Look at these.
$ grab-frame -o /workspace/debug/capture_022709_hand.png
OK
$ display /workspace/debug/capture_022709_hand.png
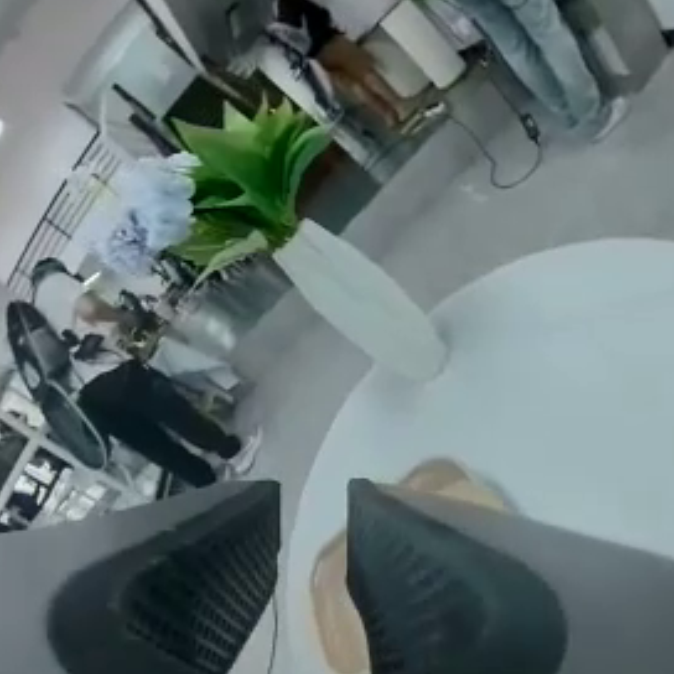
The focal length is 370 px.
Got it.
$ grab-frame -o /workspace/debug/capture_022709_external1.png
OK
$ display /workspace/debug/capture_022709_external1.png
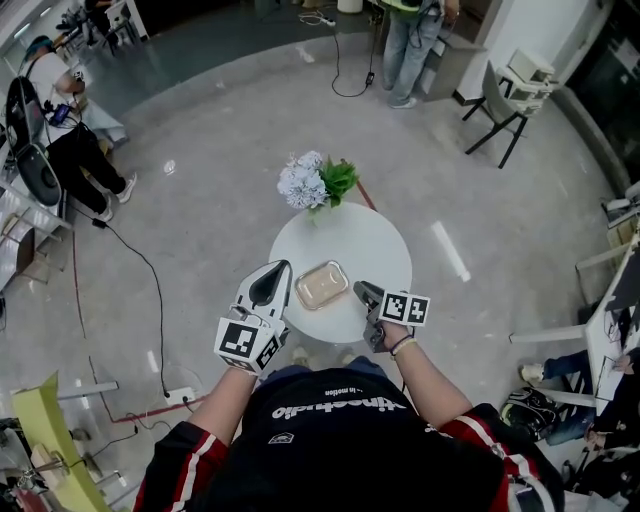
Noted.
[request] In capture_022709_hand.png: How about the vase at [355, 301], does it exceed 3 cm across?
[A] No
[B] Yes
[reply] [B] Yes
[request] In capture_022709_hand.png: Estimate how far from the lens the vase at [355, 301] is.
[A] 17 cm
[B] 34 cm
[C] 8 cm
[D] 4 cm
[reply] [B] 34 cm
